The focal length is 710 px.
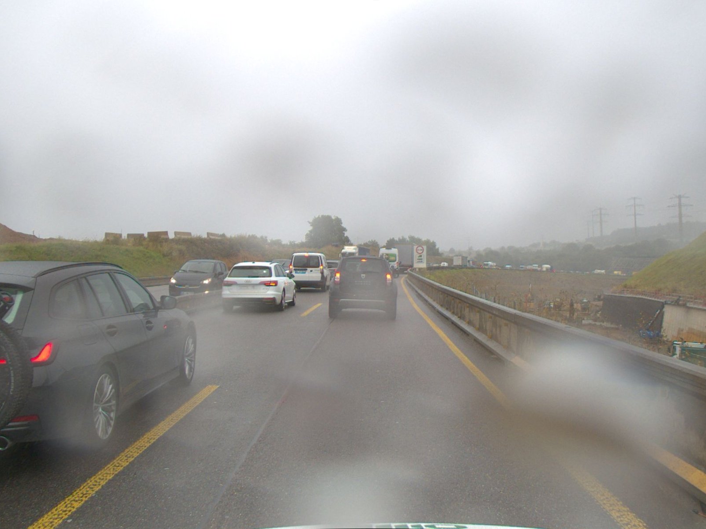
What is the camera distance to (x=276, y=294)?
66.4 feet

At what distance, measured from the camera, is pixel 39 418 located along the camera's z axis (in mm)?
4470

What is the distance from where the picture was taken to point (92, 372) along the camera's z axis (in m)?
4.85

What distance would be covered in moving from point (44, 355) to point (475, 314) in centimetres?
1120

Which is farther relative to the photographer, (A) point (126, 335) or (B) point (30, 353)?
(A) point (126, 335)

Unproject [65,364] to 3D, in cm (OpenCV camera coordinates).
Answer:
(-195, 64, 489)

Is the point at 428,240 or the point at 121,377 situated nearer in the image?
the point at 121,377

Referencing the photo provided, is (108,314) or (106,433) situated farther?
(108,314)

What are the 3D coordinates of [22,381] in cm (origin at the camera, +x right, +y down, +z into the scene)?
(-208, 70, 455)

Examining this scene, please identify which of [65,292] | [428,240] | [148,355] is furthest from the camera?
[428,240]

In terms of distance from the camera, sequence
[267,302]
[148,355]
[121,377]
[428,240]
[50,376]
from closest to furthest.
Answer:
[50,376] → [121,377] → [148,355] → [267,302] → [428,240]

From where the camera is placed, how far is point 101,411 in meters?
5.60

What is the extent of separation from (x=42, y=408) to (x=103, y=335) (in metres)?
1.15

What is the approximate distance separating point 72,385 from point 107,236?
6990 cm

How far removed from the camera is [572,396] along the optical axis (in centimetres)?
739

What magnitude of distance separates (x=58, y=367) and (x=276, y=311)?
15570 mm

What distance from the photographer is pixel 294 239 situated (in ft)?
59.3

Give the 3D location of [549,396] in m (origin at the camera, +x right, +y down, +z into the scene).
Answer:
(2.28, 1.46, 8.20)

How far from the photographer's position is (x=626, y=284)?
661 cm

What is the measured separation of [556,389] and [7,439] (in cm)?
569

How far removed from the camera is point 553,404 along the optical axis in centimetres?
773

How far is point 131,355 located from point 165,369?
41.2 inches

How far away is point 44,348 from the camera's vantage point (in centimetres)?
468
